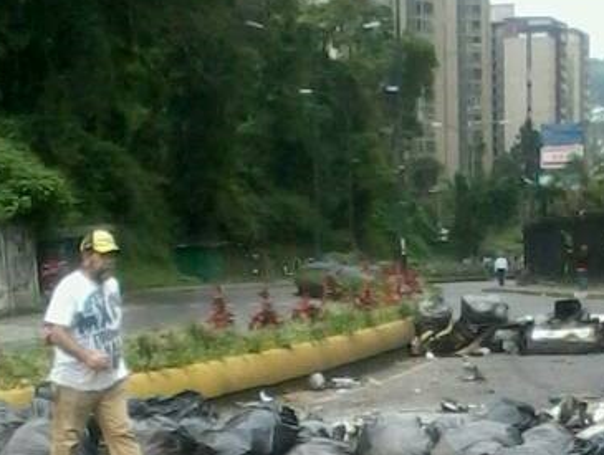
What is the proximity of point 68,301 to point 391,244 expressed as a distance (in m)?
61.5

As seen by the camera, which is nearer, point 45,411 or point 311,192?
point 45,411

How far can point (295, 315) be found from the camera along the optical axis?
17514 mm

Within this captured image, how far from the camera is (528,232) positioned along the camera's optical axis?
6184cm

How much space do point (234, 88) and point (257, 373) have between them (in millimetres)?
38007

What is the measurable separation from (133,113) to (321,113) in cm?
1795

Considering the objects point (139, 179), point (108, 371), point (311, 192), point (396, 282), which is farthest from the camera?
point (311, 192)

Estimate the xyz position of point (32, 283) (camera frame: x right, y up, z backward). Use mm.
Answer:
(-6339, -1335, -32675)

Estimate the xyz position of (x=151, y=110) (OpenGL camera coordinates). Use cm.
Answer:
(-560, 435, -5208)

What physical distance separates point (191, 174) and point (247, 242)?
16.8ft

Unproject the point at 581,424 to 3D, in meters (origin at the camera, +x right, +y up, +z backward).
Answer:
(2.07, -1.46, -10.07)

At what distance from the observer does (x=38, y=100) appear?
41.8m

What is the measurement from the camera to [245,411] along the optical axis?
9.12 metres

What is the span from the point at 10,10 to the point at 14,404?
3107 centimetres

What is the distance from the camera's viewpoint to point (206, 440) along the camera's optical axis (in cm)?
886

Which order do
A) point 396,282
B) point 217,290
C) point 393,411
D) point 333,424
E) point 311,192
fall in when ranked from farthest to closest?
point 311,192 > point 396,282 > point 217,290 > point 393,411 > point 333,424

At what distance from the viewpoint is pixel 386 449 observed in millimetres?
8449

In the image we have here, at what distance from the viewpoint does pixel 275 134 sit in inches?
2569

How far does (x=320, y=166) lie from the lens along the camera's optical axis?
216 feet

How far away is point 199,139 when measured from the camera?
53.5m

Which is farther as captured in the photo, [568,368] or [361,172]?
[361,172]

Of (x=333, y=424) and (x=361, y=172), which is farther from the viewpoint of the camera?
(x=361, y=172)

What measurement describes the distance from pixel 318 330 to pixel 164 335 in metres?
2.64
